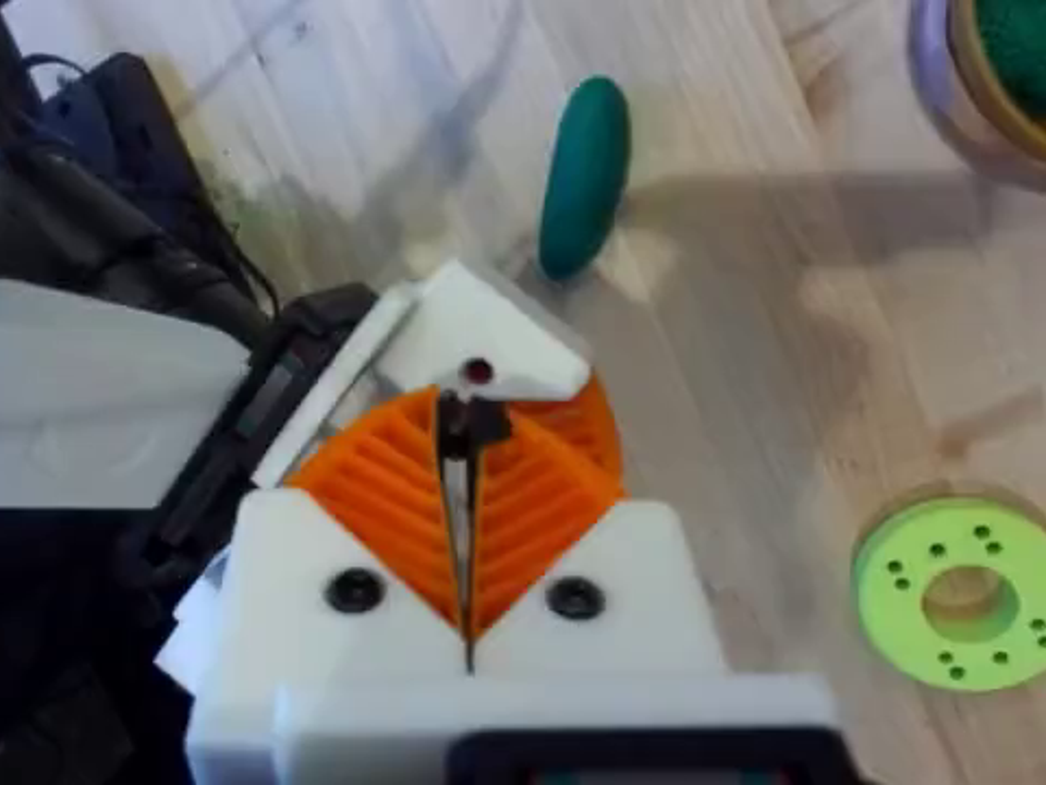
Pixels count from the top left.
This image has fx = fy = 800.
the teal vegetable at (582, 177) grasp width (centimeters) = 4
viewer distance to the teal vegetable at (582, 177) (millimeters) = 351
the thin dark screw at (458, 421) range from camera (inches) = 7
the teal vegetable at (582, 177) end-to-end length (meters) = 0.09
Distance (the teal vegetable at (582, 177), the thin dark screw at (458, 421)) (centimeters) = 20
